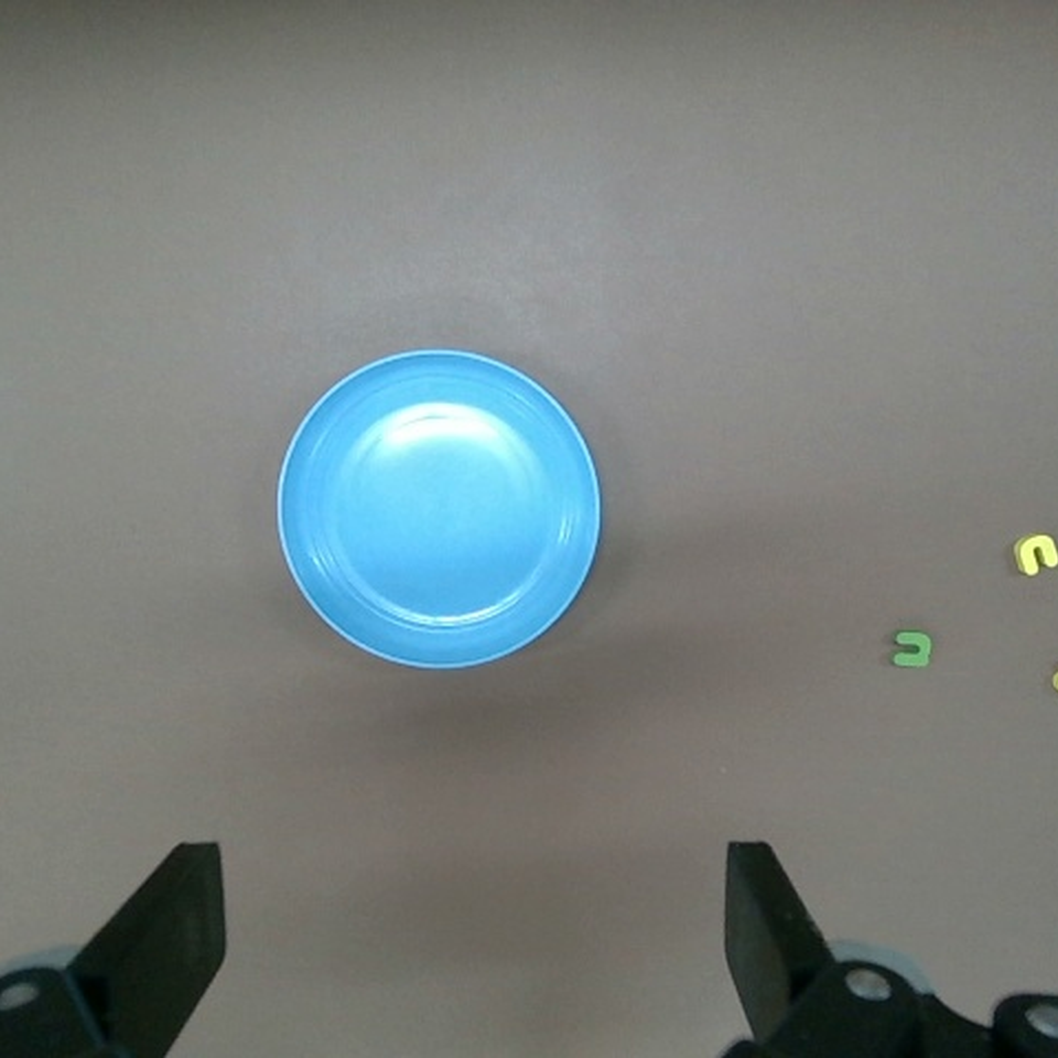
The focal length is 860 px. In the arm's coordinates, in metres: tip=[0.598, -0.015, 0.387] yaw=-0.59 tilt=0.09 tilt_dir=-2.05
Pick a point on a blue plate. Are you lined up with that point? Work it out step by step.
Blue plate: pixel (439, 483)
Going straight down, the gripper lands at: (509, 526)
Offset right in the image: about -0.044 m
Offset up in the image: about 0.027 m
Image right, in the arm's axes = (cos(yaw), sin(yaw)) = (cos(-0.59), sin(-0.59)) = (0.831, -0.556)
Image up, in the arm's axes = (-sin(yaw), cos(yaw)) = (0.556, 0.831)
Move = offset right * image right + offset up * image up = -0.044 * (0.831, -0.556) + 0.027 * (0.556, 0.831) = (-0.022, 0.047) m
Goal = tip + move = (0.598, -0.015) + (-0.022, 0.047) = (0.576, 0.032) m
Distance to move = sqrt((-0.022)^2 + 0.047^2) = 0.052 m
Lined up (within 0.02 m)? 0.052 >= 0.02, so no
